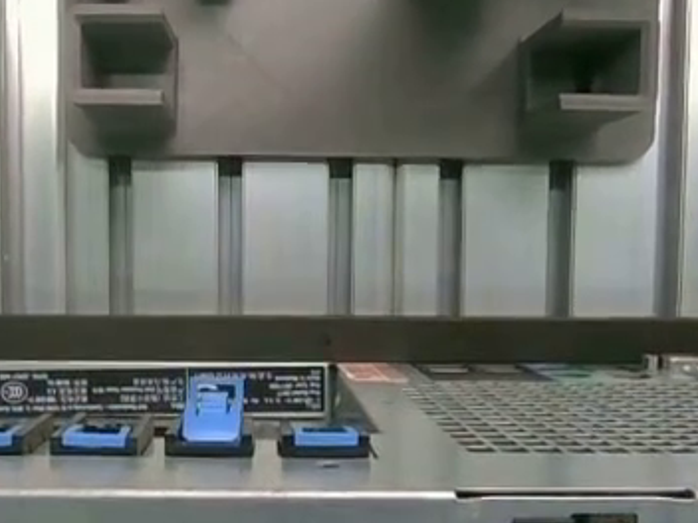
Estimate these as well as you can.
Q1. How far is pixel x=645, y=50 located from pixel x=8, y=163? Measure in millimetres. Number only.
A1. 213

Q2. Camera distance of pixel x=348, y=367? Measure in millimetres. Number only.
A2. 256

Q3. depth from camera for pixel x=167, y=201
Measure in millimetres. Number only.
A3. 277

